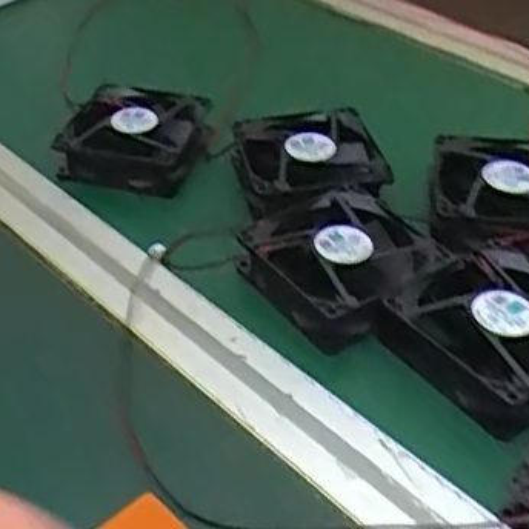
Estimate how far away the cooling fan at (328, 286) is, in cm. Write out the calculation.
Endpoints: (275, 308), (387, 207)
True size ≈ 7.8 cm
Size in the image = √((387 - 275)² + (308 - 207)²) = 151 px
Focal length ≈ 870 px
Distance from the camera = focal length × true size / size in the image = 870 × 7.8 / 151 = 44.9 cm
